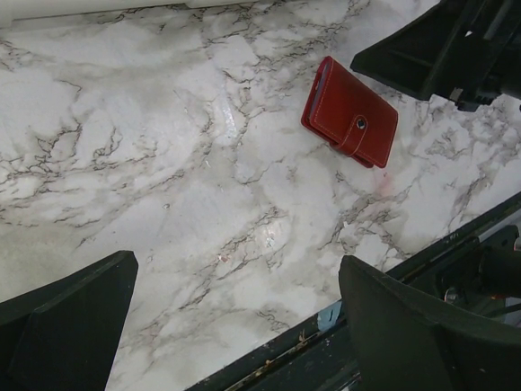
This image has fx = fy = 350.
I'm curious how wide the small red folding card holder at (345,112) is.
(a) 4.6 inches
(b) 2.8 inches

b

